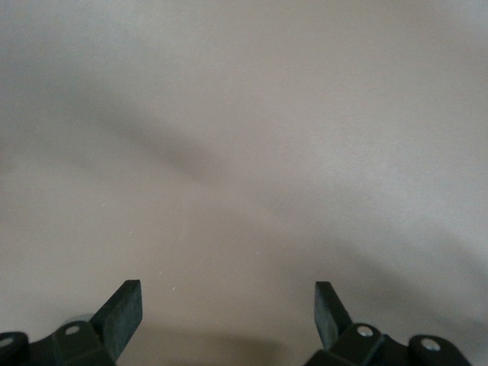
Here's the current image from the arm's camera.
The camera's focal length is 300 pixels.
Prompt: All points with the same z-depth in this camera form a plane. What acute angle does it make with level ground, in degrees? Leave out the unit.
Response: 14

